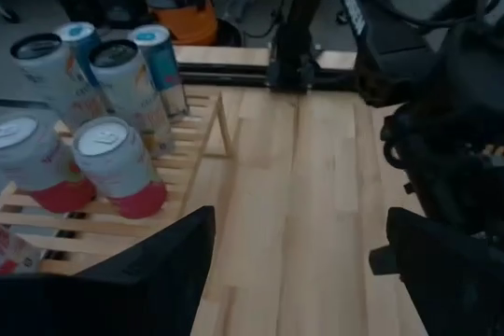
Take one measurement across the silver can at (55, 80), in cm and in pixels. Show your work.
True span ≈ 5.4 cm
Endpoints: (38, 92), (78, 66)
Span in the image = √((78 − 38)² + (92 − 66)²) = 48 px
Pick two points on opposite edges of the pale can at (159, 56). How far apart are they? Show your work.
True span ≈ 14.1 cm
Endpoints: (144, 25), (188, 114)
Span in the image = √((188 − 144)² + (114 − 25)²) = 99 px
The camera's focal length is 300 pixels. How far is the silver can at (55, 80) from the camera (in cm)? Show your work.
Distance = focal length × true span / span in the image = 300 × 5.4 / 48 = 33.8 cm
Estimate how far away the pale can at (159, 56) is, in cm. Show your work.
Distance = focal length × true span / span in the image = 300 × 14.1 / 99 = 42.7 cm
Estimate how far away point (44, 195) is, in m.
0.348
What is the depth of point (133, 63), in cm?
33.2
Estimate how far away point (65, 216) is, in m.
0.398
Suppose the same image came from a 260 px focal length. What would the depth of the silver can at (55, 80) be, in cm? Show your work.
Distance = focal length × true span / span in the image = 260 × 5.4 / 48 = 29.2 cm
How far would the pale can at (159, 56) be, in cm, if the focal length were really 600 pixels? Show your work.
Distance = focal length × true span / span in the image = 600 × 14.1 / 99 = 85.5 cm
